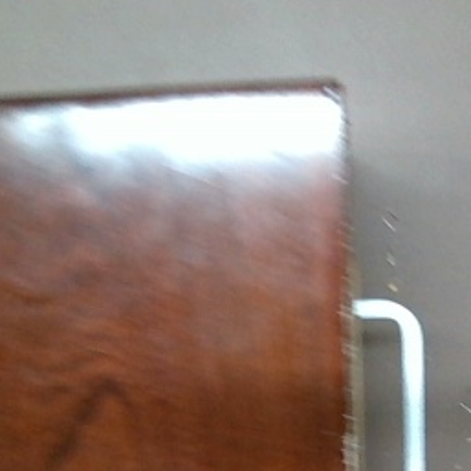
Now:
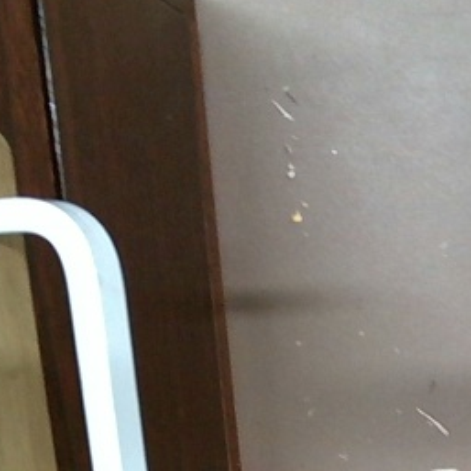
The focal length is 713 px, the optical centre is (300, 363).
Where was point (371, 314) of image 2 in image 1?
[434, 346]
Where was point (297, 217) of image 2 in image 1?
[392, 287]
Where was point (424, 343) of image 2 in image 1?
[465, 364]
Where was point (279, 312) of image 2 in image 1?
[377, 344]
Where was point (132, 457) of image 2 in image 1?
[422, 421]
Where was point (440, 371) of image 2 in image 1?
out of view
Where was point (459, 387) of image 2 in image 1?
out of view
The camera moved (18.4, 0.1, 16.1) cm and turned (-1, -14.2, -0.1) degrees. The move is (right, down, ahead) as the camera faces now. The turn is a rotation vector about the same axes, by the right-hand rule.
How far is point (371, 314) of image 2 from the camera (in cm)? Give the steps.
In image 1: (434, 346)
Lens distortion: small
Without the rotation = (434, 346) rotated by (1, 14.2, 0.1) degrees = (630, 332)
Disparity in x = 630 - 371 = 259 px
Pixels from centre = 630 - 300 = 330 px
Depth = (focal length * move right - pixels from centre * move ahead) / disparity = (713 * 18.4 - 330 * 16.1) / 259 = (13119.2 - 5313) / 259 = 7806.2 / 259 = 30.1 cm
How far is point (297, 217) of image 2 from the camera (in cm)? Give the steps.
In image 1: (392, 287)
Lens distortion: small
Without the rotation = (392, 287) rotated by (1, 14.2, 0.1) degrees = (582, 269)
Disparity in x = 582 - 297 = 285 px
Pixels from centre = 582 - 300 = 282 px
Depth = (focal length * move right - pixels from centre * move ahead) / disparity = (713 * 18.4 - 282 * 16.1) / 285 = (13119.2 - 4540.2) / 285 = 8579 / 285 = 30.1 cm
